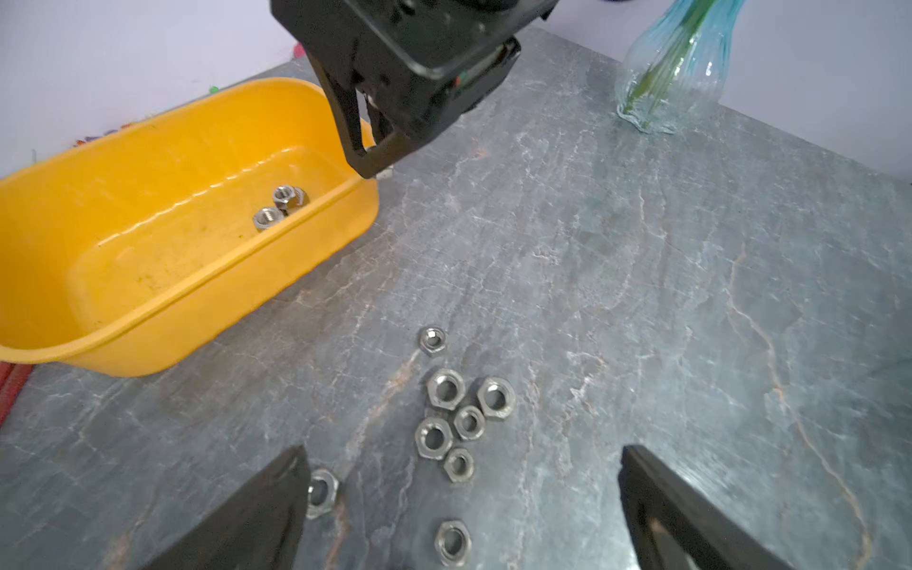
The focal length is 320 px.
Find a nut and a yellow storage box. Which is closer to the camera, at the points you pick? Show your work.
Nut: pixel (432, 424), depth ≈ 20.0 cm
Yellow storage box: pixel (137, 260), depth ≈ 25.9 cm
Depths: 20.0 < 25.9
Closer: nut
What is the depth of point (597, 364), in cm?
23.5
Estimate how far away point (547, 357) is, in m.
0.237
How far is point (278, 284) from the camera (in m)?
0.238
